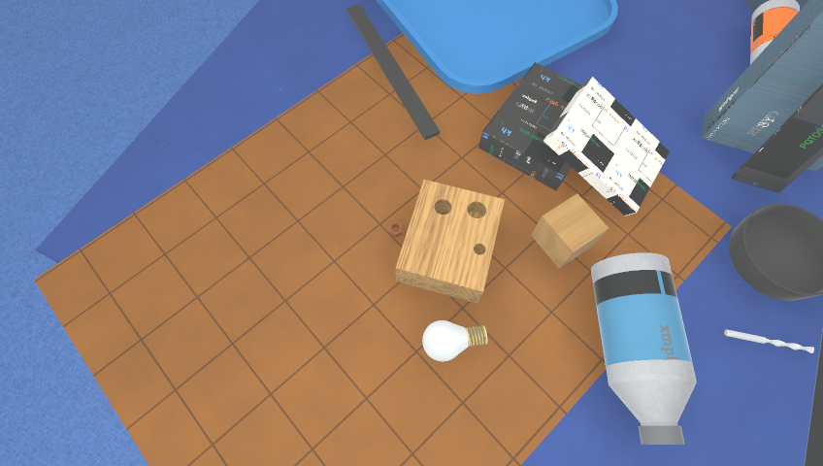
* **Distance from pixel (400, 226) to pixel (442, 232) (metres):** 0.05 meters
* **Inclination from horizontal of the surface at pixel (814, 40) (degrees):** 90°
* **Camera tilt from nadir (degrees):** 24°
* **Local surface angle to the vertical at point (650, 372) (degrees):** 66°
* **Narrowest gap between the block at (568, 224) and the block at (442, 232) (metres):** 0.04 meters
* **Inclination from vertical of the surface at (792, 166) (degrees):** 10°
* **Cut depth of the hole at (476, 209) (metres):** 0.02 meters
